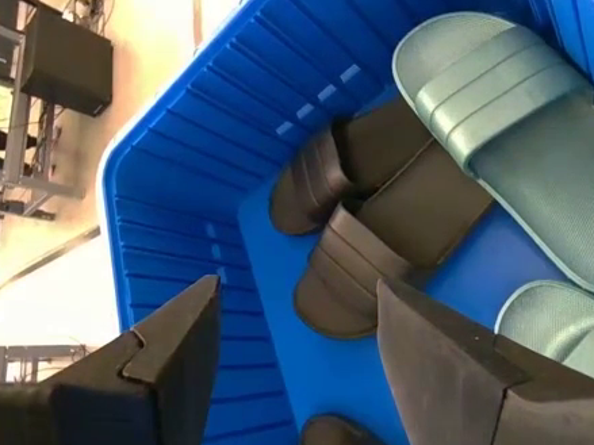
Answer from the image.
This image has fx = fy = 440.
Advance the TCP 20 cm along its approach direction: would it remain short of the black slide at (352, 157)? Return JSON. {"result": true}
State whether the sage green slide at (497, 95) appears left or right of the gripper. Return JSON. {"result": "right"}
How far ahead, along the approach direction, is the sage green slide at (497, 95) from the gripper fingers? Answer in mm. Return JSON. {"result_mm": 237}
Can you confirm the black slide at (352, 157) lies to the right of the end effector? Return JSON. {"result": true}
